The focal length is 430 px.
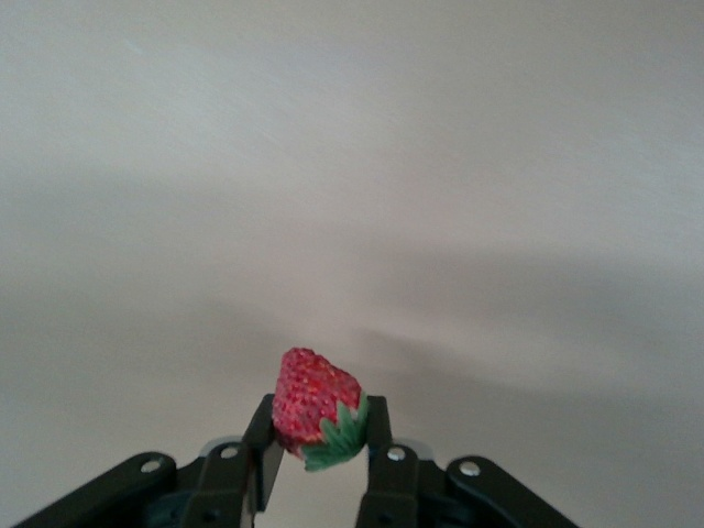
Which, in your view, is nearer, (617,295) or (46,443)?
(617,295)

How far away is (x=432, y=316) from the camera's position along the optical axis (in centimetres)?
21.6

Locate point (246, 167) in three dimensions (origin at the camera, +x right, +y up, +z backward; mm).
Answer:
(-54, 49, -215)

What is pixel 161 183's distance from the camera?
22.1 cm

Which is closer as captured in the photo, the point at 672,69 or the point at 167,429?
the point at 672,69

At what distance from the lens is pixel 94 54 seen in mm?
214

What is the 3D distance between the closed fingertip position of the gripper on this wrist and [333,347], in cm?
6.3

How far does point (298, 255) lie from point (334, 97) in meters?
0.080

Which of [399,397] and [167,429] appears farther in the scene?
[167,429]

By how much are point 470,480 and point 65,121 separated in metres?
0.251

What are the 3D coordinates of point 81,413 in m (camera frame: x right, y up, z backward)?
(-0.162, -0.088, -0.250)

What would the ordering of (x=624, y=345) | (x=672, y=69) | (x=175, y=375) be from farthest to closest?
(x=175, y=375) → (x=624, y=345) → (x=672, y=69)

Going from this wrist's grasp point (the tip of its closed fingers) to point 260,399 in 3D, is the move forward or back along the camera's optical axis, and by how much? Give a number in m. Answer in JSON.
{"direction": "forward", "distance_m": 0.071}

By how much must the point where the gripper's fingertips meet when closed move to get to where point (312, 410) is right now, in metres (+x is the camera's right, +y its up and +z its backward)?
(-0.002, 0.016, 0.035)

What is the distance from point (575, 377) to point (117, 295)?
247 mm

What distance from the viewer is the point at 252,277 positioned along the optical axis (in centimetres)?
22.4

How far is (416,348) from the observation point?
22.0cm

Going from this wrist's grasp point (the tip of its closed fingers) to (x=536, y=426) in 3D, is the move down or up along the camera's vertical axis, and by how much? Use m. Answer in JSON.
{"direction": "down", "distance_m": 0.023}

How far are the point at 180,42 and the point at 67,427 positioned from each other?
0.752ft

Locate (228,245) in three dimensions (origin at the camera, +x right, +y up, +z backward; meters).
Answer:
(-0.066, 0.010, -0.223)

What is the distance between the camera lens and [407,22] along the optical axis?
19.4 centimetres

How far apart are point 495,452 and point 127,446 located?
211 mm

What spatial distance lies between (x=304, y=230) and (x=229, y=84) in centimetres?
8.1

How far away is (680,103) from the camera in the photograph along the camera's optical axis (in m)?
0.186

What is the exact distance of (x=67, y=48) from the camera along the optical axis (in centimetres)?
21.5

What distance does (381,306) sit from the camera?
0.218 m

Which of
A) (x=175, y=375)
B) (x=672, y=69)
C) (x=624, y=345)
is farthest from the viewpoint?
(x=175, y=375)
